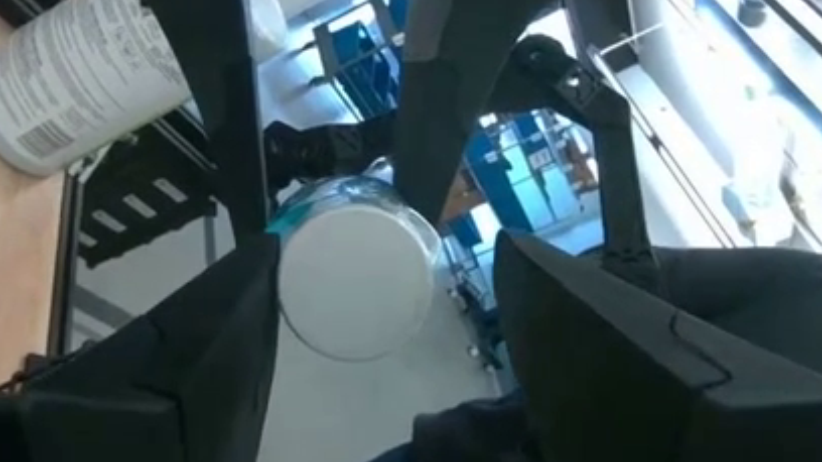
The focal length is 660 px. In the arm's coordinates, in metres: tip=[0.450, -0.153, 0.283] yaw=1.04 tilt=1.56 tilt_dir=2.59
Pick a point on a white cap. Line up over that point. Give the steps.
White cap: at (357, 281)
Spot straight below the gripper: (397, 249)
Offset right in the image ≈ -0.005 m
Offset up in the image ≈ -0.013 m
Image right, in the arm's axes = (cos(yaw), sin(yaw)) = (cos(1.04), sin(1.04)) = (0.506, 0.862)
Image up, in the arm's axes = (-sin(yaw), cos(yaw)) = (-0.862, 0.506)
Move = offset right × image right + offset up × image up = -0.005 × (0.506, 0.862) + (-0.013) × (-0.862, 0.506) = (0.009, -0.011) m
New position = tip + move = (0.450, -0.153) + (0.009, -0.011) = (0.459, -0.164) m
Distance to move = √(0.009² + (-0.011)²) = 0.014 m
Lined up already (within 0.02 m)? 0.014 < 0.02, so yes
